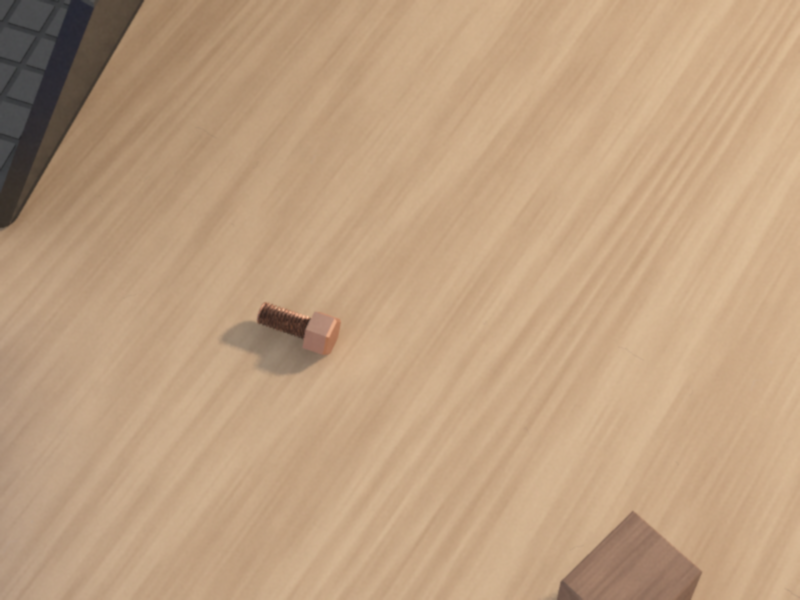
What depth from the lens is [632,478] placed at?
63.2 cm

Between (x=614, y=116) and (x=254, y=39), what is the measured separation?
17.0 cm

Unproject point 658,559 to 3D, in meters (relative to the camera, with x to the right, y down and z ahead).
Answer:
(0.090, 0.090, 0.561)

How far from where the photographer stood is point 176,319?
67.1 cm

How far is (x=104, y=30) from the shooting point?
2.045 ft

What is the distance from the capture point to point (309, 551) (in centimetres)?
61.9

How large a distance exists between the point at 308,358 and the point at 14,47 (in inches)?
8.12

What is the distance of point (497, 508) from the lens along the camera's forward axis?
2.055 feet

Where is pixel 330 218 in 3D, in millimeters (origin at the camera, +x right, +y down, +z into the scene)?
(-30, -35, 695)

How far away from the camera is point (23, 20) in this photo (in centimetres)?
73.7

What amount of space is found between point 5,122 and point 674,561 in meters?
0.350

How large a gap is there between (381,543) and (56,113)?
20.6 centimetres

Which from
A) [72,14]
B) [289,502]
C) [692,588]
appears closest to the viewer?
[72,14]

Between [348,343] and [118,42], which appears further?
[118,42]

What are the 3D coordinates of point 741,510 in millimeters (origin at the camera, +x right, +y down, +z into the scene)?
(133, 82, 625)

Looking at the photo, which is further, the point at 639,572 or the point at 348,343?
the point at 348,343

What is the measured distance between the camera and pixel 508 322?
0.668 metres

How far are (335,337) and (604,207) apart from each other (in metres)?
0.133

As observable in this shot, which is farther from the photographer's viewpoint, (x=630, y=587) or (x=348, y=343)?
(x=348, y=343)

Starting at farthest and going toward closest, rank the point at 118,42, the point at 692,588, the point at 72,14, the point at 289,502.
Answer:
the point at 118,42, the point at 289,502, the point at 692,588, the point at 72,14

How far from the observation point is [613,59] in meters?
0.737

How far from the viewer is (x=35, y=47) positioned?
0.730 m

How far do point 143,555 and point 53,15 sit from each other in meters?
0.266
